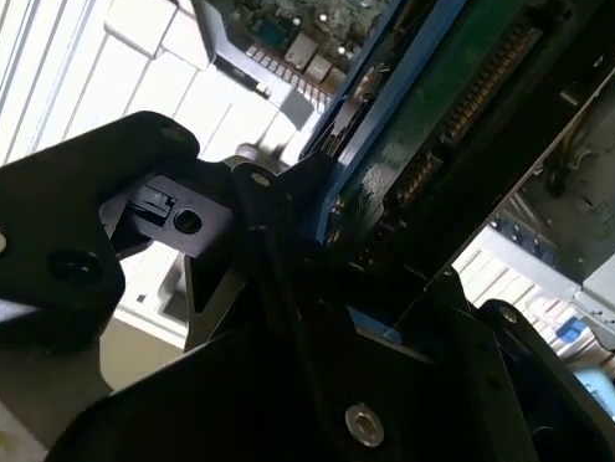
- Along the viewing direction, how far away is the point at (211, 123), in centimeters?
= 46.1
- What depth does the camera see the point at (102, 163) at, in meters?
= 0.093
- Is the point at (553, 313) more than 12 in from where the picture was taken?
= Yes
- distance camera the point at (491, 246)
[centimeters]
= 31.2
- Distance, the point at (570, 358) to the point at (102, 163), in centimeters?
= 64.0
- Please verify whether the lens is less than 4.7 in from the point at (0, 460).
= Yes
